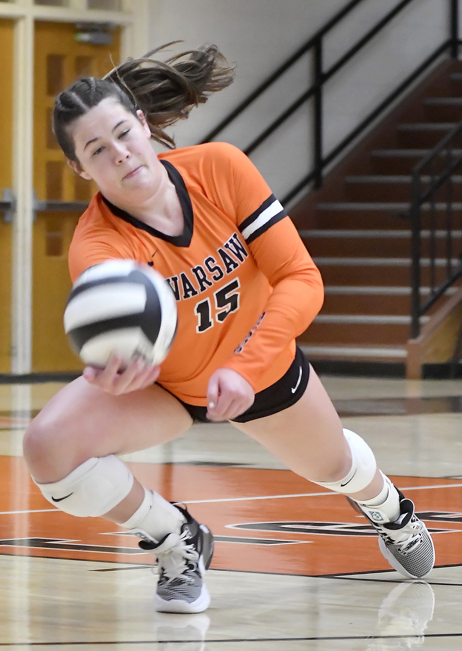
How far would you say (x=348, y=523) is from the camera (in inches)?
271

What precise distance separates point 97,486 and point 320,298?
0.65 metres

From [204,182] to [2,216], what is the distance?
12493 millimetres

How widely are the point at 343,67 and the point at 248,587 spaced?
52.9ft

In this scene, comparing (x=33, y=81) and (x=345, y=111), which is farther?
(x=345, y=111)

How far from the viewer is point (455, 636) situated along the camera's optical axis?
4.40 m

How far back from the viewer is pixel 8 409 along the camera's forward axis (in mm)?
13258

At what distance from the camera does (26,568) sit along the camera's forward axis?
5648 mm

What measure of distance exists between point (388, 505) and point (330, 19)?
15.3 metres

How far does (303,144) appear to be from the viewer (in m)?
20.8

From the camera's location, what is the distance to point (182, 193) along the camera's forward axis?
212 inches

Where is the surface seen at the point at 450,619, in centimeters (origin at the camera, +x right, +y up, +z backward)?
(39, -52, -465)

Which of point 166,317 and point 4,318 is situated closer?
point 166,317

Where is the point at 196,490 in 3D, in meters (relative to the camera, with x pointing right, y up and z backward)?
(-0.10, -0.50, -7.93)

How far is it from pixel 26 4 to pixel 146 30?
137cm

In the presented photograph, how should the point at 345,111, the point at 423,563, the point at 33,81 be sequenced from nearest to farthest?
the point at 423,563, the point at 33,81, the point at 345,111

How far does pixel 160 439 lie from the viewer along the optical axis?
5.31m

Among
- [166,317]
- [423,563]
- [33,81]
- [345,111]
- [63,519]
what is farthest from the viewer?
[345,111]

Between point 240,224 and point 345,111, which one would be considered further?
point 345,111

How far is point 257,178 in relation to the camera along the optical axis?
5.36 meters

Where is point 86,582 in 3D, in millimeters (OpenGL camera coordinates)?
(-297, -527, -5371)

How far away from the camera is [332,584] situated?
17.5ft

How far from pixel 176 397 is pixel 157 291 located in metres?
0.82
